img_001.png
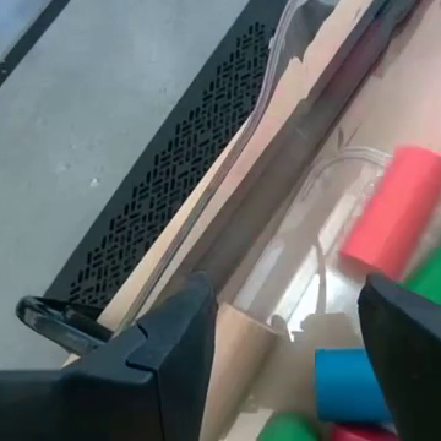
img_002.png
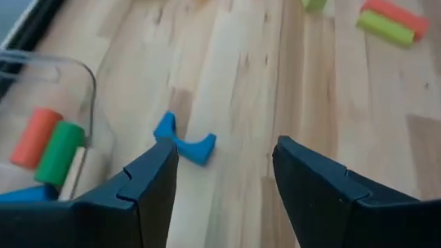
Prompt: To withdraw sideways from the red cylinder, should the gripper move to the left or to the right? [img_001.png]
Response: left

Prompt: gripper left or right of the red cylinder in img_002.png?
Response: right

